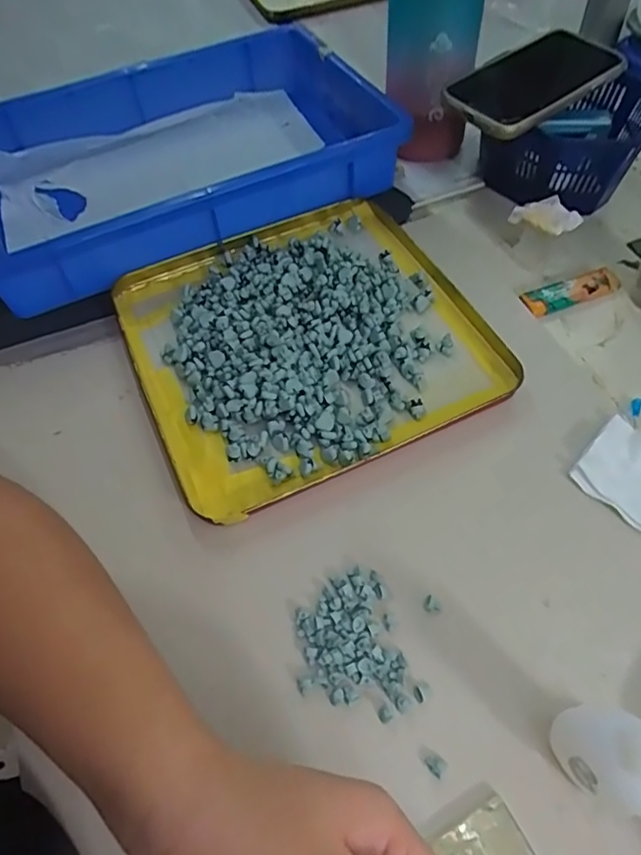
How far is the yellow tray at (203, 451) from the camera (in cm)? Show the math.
Opposite edges: (183, 495), (510, 348)
Real size ≈ 26.7 cm
Apparent size = √((510 - 183)² + (495 - 348)²) = 359 px
Focal length ≈ 560 px
Distance from the camera = focal length × real size / apparent size = 560 × 26.7 / 359 = 41.6 cm
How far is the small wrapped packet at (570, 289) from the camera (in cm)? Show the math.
Opposite edges: (526, 307), (616, 277)
Real size ≈ 7.5 cm
Apparent size = √((616 - 526)² + (307 - 277)²) = 95 px
Distance from the camera = focal length × real size / apparent size = 560 × 7.5 / 95 = 44.2 cm
